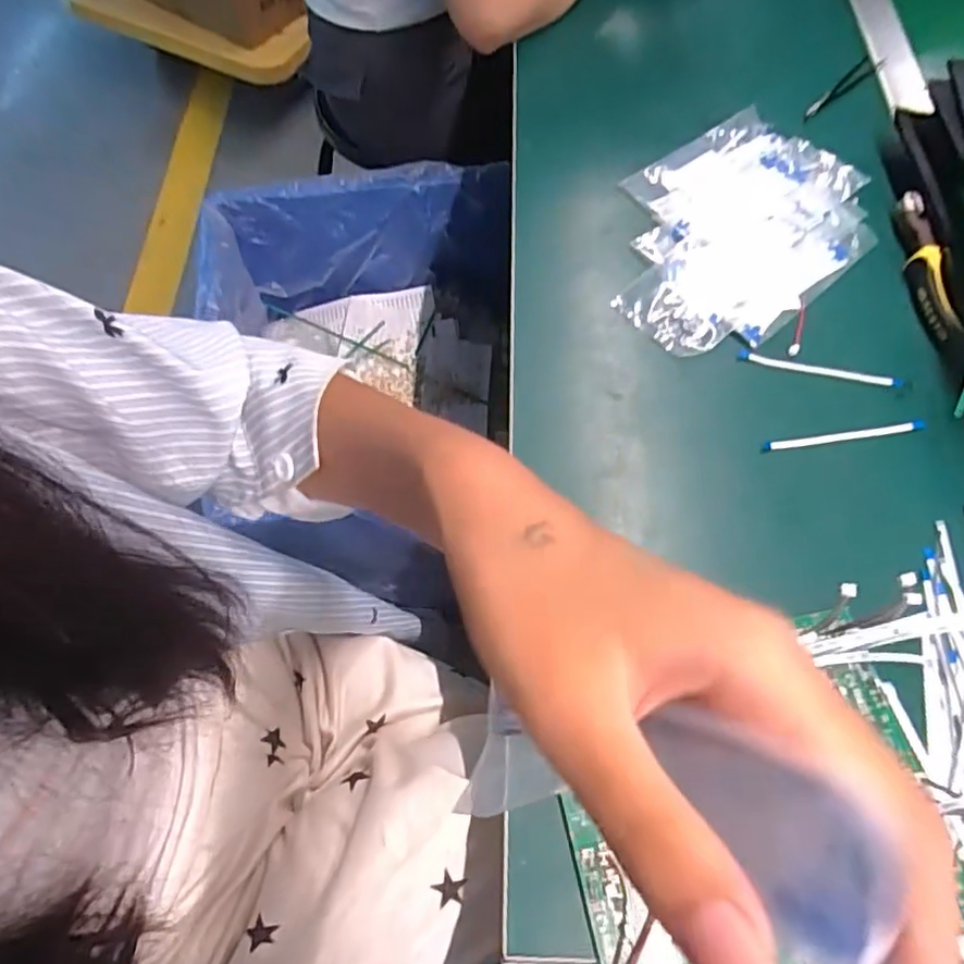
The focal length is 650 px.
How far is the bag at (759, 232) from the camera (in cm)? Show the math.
Opposite edges: (627, 320), (823, 148)
Physical size: about 21.0 cm
Apparent size = sqrt((823 - 627)^2 + (320 - 148)^2) = 261 px
Distance from the camera = focal length * physical size / apparent size = 650 * 21.0 / 261 = 52.3 cm
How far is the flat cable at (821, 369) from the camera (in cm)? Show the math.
Opposite edges: (737, 356), (902, 386)
Physical size: about 12.3 cm
Apparent size = sqrt((902 - 737)^2 + (386 - 356)^2) = 168 px
Distance from the camera = focal length * physical size / apparent size = 650 * 12.3 / 168 = 47.6 cm
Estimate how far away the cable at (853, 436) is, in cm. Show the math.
Opposite edges: (762, 448), (923, 426)
Physical size: about 11.4 cm
Apparent size = sqrt((923 - 762)^2 + (448 - 426)^2) = 162 px
Distance from the camera = focal length * physical size / apparent size = 650 * 11.4 / 162 = 45.7 cm
